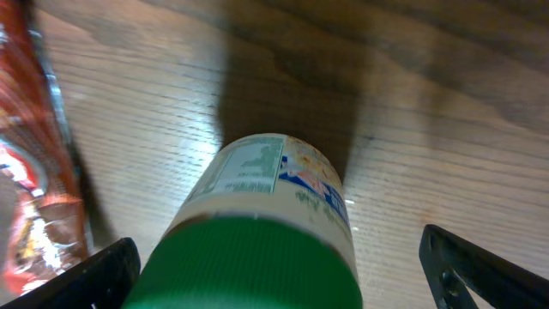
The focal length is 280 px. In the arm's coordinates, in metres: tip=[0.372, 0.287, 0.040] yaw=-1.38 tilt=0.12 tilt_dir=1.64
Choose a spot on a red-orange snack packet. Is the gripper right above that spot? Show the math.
Red-orange snack packet: pixel (48, 244)
Where the gripper would land: (284, 184)
Offset right in the image ~ -0.121 m
Offset up in the image ~ -0.032 m
Image right, in the arm's axes = (cos(yaw), sin(yaw)) = (cos(-1.38), sin(-1.38)) = (0.190, -0.982)
Image up, in the arm's axes = (-sin(yaw), cos(yaw)) = (0.982, 0.190)
Move = offset right * image right + offset up * image up = -0.121 * (0.190, -0.982) + (-0.032) * (0.982, 0.190) = (-0.054, 0.113) m
Target = tip + move = (0.372, 0.287) + (-0.054, 0.113) = (0.318, 0.400) m
Length of the move = sqrt((-0.054)**2 + 0.113**2) = 0.125 m
Lined up (within 0.02 m)? 0.125 >= 0.02, so no
